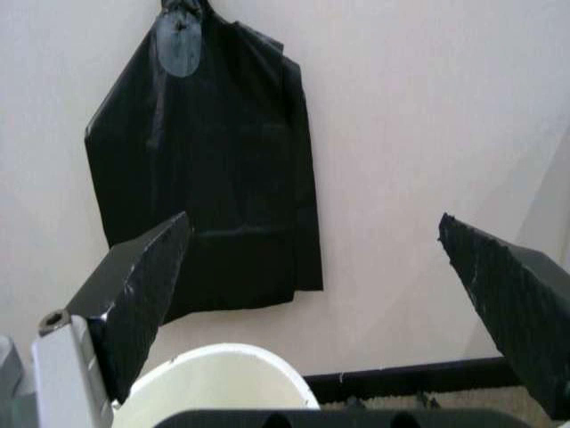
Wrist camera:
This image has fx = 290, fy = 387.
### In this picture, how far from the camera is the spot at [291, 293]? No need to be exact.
Approximately 49 cm.

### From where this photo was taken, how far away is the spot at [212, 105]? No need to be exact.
That's 41 cm.

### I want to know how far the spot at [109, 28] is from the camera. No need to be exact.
Around 43 cm.

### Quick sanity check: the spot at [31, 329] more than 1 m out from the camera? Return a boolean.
false

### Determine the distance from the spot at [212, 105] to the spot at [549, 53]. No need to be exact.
approx 47 cm

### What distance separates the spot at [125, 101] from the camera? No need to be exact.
Its depth is about 40 cm.

